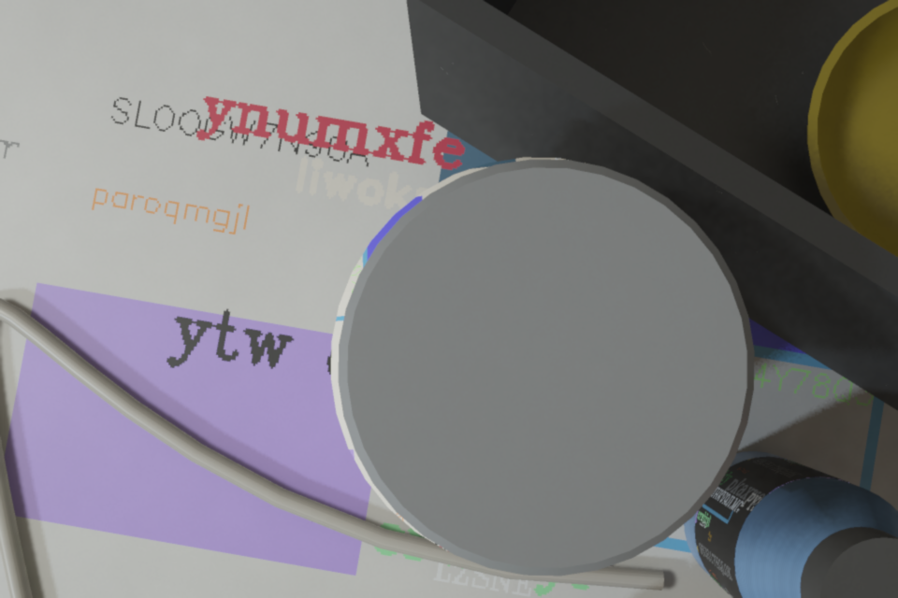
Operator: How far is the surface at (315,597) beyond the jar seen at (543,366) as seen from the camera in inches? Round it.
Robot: approximately 5 inches
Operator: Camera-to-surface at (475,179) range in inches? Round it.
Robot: approximately 8 inches
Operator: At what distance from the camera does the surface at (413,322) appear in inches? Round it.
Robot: approximately 7 inches
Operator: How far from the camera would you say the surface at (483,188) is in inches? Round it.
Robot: approximately 8 inches
